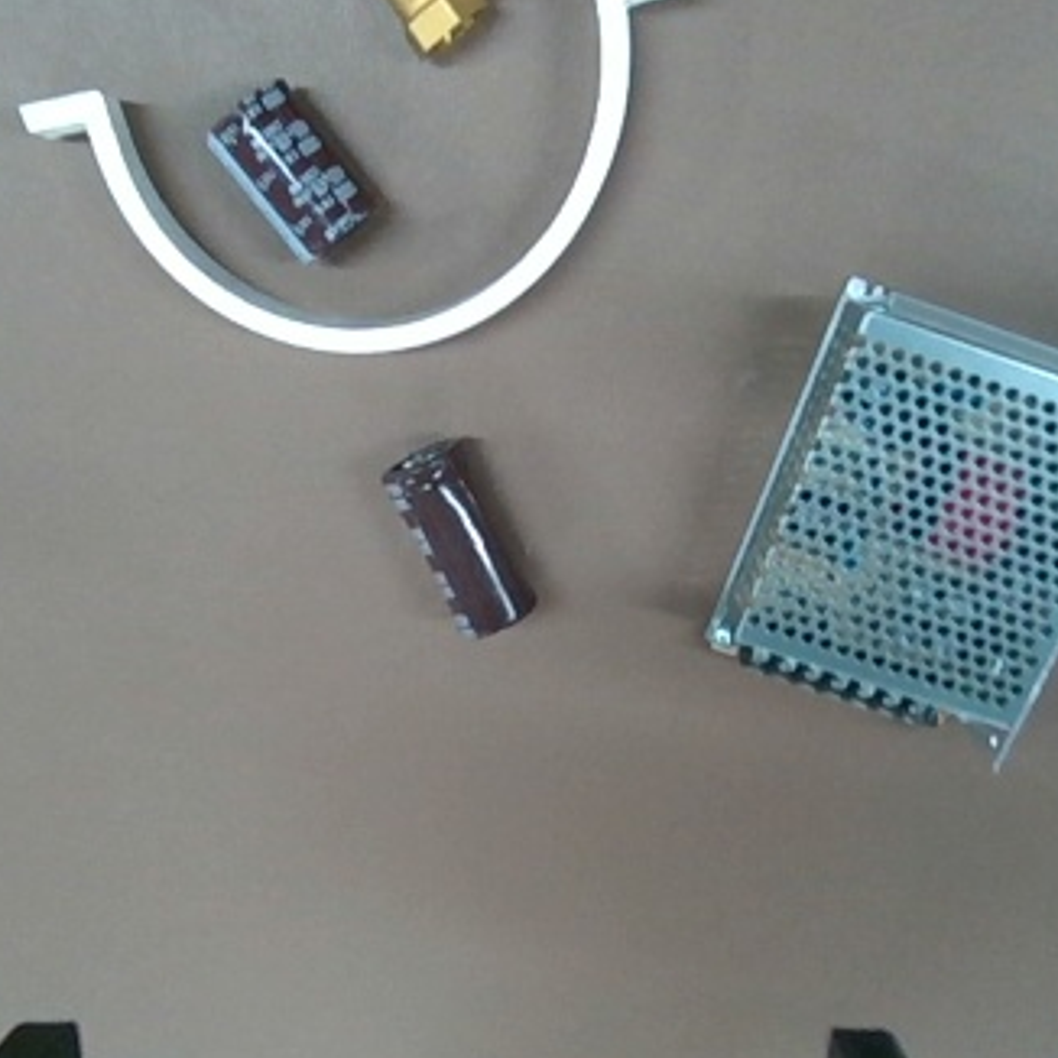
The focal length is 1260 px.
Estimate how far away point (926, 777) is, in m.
0.454
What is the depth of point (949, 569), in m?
0.390
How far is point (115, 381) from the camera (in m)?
0.419
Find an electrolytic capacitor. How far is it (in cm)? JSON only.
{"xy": [459, 540], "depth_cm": 40.9}
